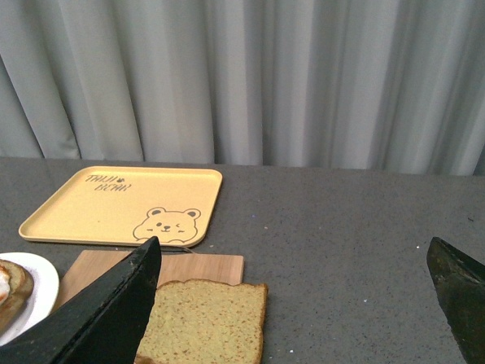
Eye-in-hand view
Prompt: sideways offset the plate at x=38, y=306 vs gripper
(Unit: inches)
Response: left 11.0in

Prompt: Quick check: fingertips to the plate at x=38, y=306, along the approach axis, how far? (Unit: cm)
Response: 18.1cm

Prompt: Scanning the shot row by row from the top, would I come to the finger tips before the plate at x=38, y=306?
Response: yes

